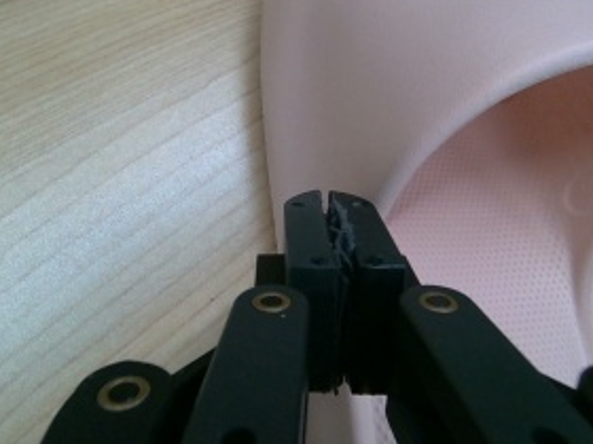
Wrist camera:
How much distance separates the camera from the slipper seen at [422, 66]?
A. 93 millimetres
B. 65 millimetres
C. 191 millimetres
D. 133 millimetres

A.

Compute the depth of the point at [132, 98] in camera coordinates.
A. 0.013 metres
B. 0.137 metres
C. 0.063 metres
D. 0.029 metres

B.

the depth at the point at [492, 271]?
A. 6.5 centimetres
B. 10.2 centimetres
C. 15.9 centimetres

C.

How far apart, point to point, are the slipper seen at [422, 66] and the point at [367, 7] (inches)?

0.9 inches.

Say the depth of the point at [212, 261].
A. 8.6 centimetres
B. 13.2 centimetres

B.

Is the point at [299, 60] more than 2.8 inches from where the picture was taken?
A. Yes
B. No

A.

